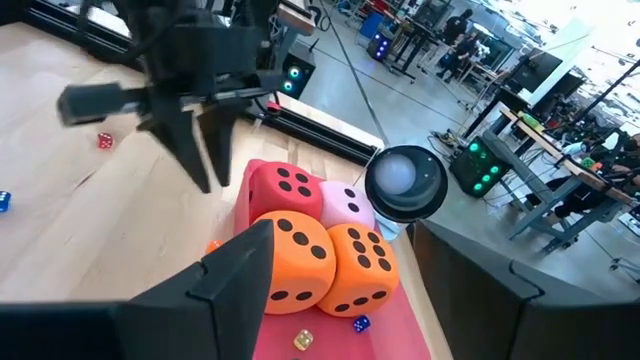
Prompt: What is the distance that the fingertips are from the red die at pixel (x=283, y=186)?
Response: About 0.273 metres.

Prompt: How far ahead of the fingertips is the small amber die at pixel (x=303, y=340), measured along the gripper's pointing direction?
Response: Estimated 0.154 metres.

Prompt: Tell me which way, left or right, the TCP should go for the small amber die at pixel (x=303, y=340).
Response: Easy: left.

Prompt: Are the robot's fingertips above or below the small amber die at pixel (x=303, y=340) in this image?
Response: The robot's fingertips appear above the small amber die at pixel (x=303, y=340) in the image.

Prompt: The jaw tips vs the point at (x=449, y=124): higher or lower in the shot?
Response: The jaw tips are lower in the shot.

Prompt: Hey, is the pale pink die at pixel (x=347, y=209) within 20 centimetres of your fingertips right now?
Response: no

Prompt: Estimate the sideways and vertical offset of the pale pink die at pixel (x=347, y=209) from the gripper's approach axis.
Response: You'd move 0.026 metres to the right and 0.123 metres down.

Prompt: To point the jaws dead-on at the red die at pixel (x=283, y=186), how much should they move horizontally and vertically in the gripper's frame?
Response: Aligning the claw with the red die at pixel (x=283, y=186) in the tool frame takes 0.051 metres to the left and 0.085 metres down.

